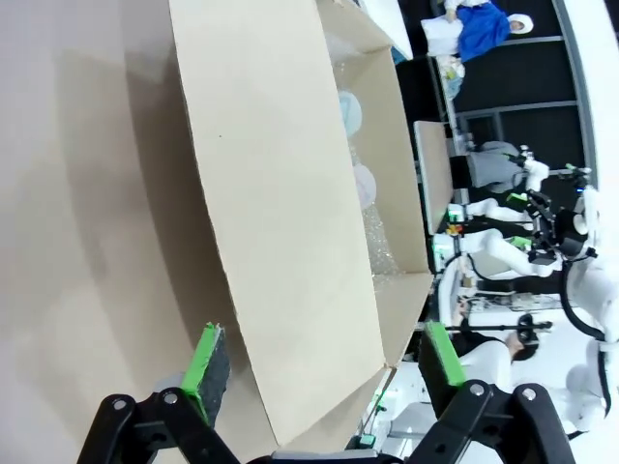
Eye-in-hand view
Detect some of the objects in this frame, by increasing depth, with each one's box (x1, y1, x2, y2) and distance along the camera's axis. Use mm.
- cardboard box: [170, 0, 432, 461], 243 mm
- white round object: [339, 91, 363, 137], 455 mm
- white round object: [354, 164, 377, 210], 508 mm
- bubble wrap: [349, 145, 401, 280], 544 mm

